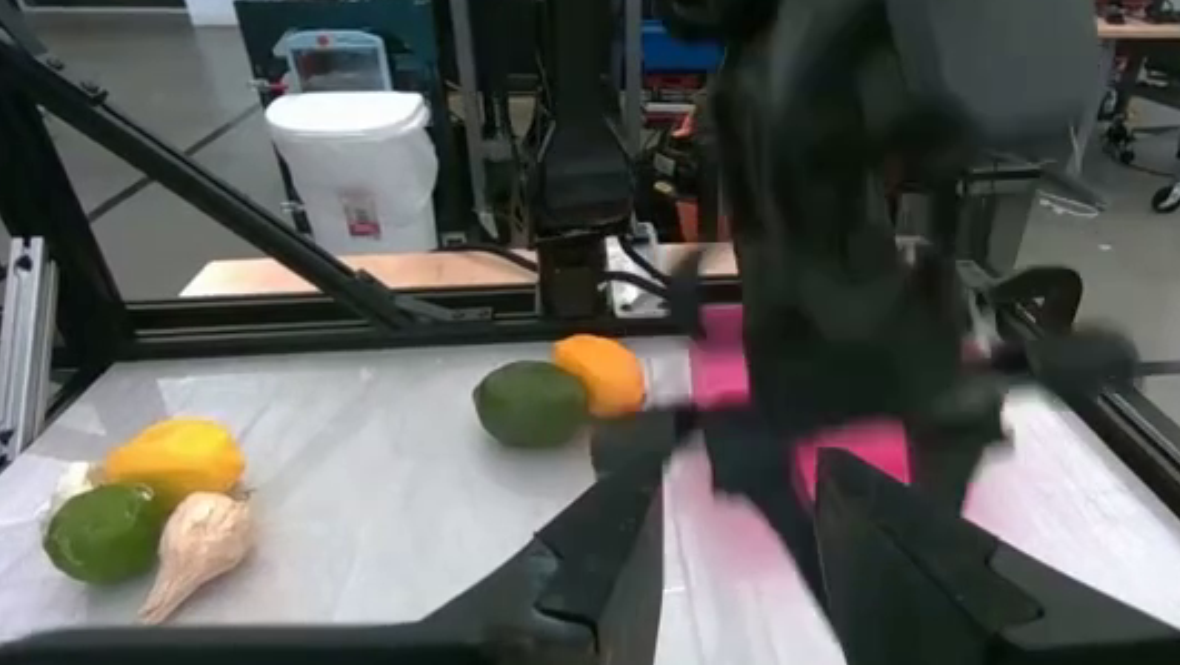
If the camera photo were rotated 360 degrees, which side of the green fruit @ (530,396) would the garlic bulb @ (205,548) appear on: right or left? left
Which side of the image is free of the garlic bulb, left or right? right
